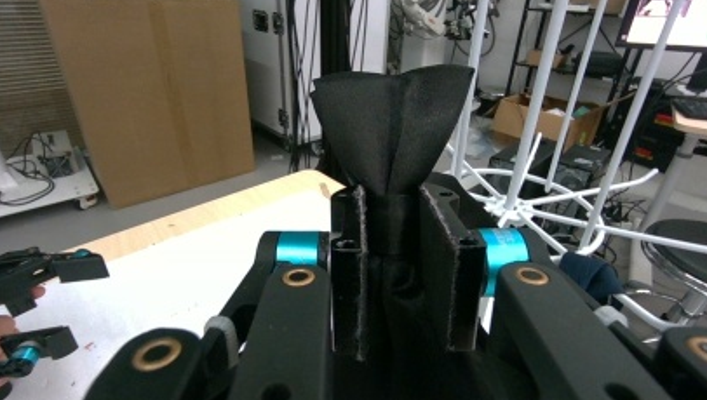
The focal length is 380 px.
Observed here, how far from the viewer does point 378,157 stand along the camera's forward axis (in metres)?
0.097

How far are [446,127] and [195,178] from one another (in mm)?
2067

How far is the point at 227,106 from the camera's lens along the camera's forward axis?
193.0 cm

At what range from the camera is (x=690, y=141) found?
4.421 ft

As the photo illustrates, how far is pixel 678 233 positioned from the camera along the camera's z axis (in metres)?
0.963

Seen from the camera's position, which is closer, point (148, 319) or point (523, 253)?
point (523, 253)

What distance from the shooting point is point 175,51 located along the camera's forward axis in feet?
5.433

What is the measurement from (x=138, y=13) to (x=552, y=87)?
106.13 inches

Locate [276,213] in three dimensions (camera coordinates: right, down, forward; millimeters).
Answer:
(-121, 21, 593)

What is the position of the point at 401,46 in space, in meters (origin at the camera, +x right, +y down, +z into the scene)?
(0.366, -1.177, 2.896)

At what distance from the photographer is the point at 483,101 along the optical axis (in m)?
3.024

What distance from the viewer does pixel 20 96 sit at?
2227 millimetres

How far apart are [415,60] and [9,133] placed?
2677 mm

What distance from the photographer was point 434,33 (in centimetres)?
264.7

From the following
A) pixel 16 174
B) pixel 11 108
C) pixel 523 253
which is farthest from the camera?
pixel 11 108

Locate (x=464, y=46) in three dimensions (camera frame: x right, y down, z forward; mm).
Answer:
(928, -1293, 3180)

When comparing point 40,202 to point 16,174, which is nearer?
point 40,202

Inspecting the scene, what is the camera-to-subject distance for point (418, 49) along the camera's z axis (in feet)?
9.168

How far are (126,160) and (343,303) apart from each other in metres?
1.969

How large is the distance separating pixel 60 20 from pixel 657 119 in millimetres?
2971

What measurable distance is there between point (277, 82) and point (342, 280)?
7.437ft

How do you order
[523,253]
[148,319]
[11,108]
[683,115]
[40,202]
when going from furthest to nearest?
[11,108]
[40,202]
[683,115]
[148,319]
[523,253]
